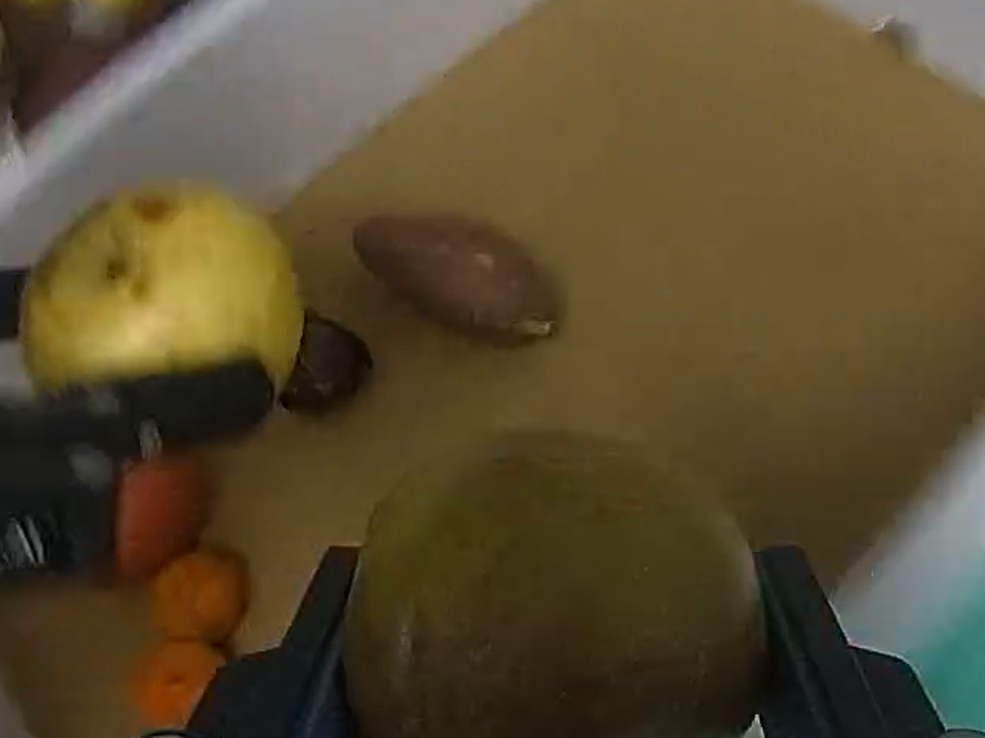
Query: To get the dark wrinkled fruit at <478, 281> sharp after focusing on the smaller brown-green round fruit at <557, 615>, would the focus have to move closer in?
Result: no
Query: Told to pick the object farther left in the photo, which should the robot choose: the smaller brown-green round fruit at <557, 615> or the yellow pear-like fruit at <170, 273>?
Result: the yellow pear-like fruit
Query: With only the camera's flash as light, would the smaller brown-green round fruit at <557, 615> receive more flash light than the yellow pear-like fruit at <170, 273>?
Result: yes
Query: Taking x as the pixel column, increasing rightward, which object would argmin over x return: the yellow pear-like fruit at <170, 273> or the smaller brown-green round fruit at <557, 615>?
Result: the yellow pear-like fruit
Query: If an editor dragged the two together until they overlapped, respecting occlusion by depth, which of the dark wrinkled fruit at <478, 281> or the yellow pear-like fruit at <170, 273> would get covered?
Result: the dark wrinkled fruit
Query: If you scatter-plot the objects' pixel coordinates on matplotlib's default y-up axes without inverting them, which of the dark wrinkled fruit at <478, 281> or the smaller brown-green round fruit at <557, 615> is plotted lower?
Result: the dark wrinkled fruit
